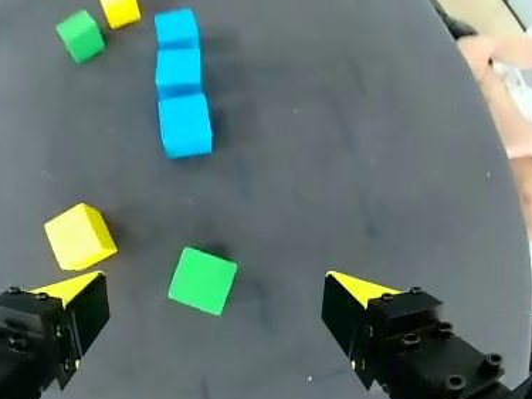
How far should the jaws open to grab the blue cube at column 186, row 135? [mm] approximately 29 mm
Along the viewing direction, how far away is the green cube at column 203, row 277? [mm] approximately 150 mm
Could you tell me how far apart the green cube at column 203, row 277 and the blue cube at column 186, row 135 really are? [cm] approximately 8.2 cm
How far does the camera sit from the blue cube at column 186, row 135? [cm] approximately 17.7 cm
